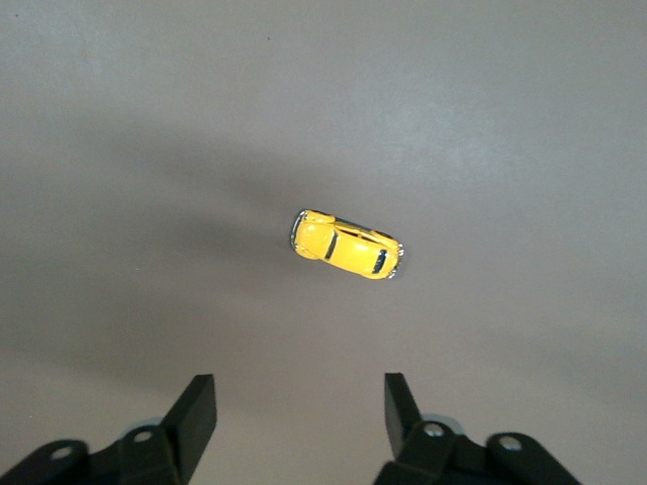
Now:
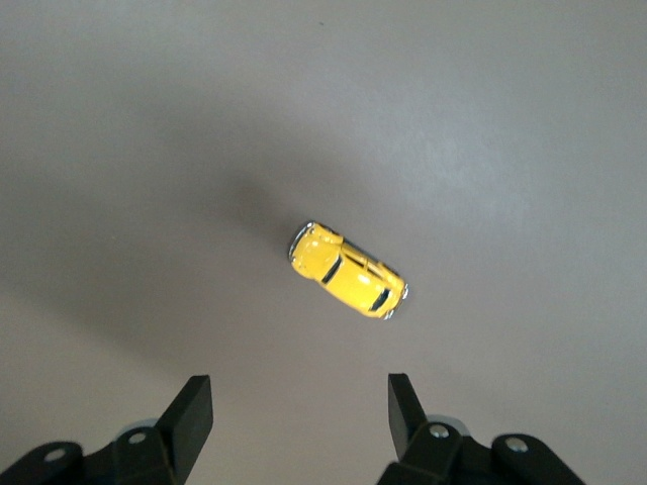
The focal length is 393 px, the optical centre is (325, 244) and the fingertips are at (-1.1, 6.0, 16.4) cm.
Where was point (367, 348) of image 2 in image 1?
[379, 310]
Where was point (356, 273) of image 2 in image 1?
[352, 243]
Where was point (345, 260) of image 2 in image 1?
[340, 234]
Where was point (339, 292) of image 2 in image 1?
[342, 263]
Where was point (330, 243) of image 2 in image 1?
[323, 223]
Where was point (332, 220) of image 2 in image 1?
[322, 205]
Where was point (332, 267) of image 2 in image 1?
[330, 243]
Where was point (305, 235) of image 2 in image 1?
[301, 223]
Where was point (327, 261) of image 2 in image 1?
[325, 239]
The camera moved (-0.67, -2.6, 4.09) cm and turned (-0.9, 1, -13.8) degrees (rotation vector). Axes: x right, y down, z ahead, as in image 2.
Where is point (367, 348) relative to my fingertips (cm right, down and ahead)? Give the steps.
Same point in image 1: (379, 310)
Lens distortion: small
Without the rotation = (379, 310) rotated by (0.9, -1, 13.8) degrees = (355, 314)
Disparity in y = 314 - 348 = -34 px
Pixels from centre = 314 - 244 = 70 px
Depth = (focal length * move down - pixels from centre * move ahead) / disparity = (393 * (-2.6) - 70 * 4.09) / (-34) = (-1021.8 - 286.3) / (-34) = -1308.1 / (-34) = 38.5 cm
Right of the camera = (x - centre x) * depth / focal length = (367 - 325) * 38.5 / 393 = 4.1 cm
Down from the camera = (y - centre y) * depth / focal length = (348 - 244) * 38.5 / 393 = 10.2 cm
From the fingertips = (right, down, depth) - fingertips = (4.1, 10.2, 38.5) - (-1.1, 6.0, 16.4) = (5.2, 4.2, 22.1) cm
Is that point where the fingertips would close? no
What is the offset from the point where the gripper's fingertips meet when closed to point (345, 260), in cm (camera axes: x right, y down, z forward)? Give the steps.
Same point in image 1: (340, 234)
Lens distortion: small
Without the rotation = (340, 234) rotated by (0.9, -1, 13.8) degrees = (336, 231)
Disparity in y = 231 - 260 = -29 px
Pixels from centre = 231 - 244 = -13 px
Depth = (focal length * move down - pixels from centre * move ahead) / disparity = (393 * (-2.6) - (-13) * 4.09) / (-29) = (-1021.8 - (-53.17)) / (-29) = -968.63 / (-29) = 33.4 cm
Right of the camera = (x - centre x) * depth / focal length = (345 - 325) * 33.4 / 393 = 1.7 cm
Down from the camera = (y - centre y) * depth / focal length = (260 - 244) * 33.4 / 393 = 1.4 cm
From the fingertips = (right, down, depth) - fingertips = (1.7, 1.4, 33.4) - (-1.1, 6.0, 16.4) = (2.8, -4.6, 17.0) cm
Is that point where the fingertips would close? no
